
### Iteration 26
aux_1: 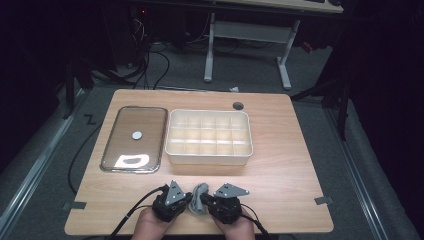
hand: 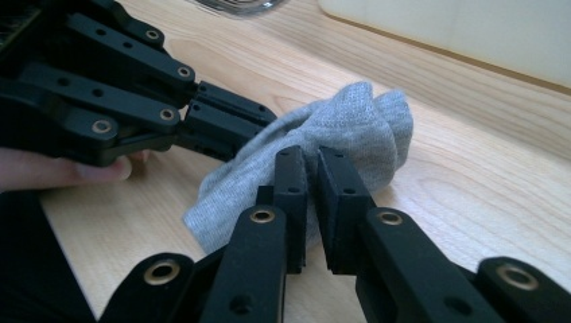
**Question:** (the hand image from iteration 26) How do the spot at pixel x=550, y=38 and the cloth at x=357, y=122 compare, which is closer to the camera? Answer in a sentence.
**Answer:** The nearer one is the cloth at x=357, y=122.


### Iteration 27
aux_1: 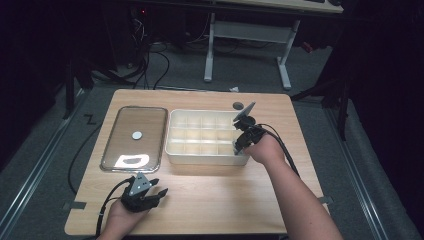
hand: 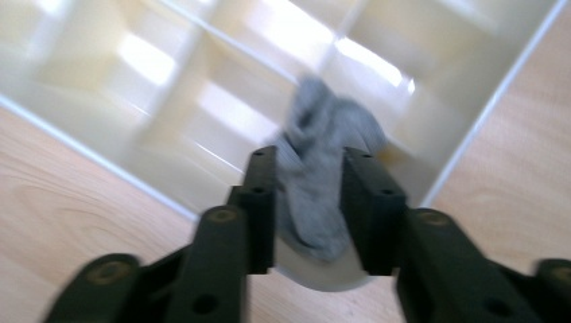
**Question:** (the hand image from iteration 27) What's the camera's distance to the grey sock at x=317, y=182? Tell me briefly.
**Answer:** Close to 12.2 cm.

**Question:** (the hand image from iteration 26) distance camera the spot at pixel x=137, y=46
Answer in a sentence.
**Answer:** Its depth is about 12.0 cm.

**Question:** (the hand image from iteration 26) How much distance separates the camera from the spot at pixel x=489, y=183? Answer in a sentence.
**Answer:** It's 12.6 cm away.

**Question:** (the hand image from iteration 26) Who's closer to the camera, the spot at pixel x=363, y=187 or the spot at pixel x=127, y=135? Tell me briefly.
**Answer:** the spot at pixel x=363, y=187

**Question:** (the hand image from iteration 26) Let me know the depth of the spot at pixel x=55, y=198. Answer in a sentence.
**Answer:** I'd estimate 16.6 cm.

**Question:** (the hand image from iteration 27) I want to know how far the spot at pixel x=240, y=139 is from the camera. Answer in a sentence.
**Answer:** The camera is 18.1 cm from the spot at pixel x=240, y=139.

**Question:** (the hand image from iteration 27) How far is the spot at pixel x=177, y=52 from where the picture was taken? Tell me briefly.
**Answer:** 17.8 cm or so.

